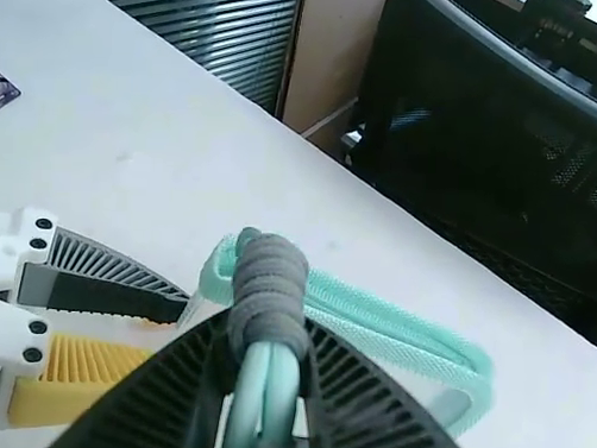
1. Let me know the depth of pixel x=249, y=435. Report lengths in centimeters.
~9.8cm
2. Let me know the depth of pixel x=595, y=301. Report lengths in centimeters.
~65.3cm
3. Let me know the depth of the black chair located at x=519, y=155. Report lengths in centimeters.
~60.7cm
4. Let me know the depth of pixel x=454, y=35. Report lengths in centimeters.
~57.0cm
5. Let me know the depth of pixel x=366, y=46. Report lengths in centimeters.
~135.0cm
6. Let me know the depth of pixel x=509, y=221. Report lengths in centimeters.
~66.6cm
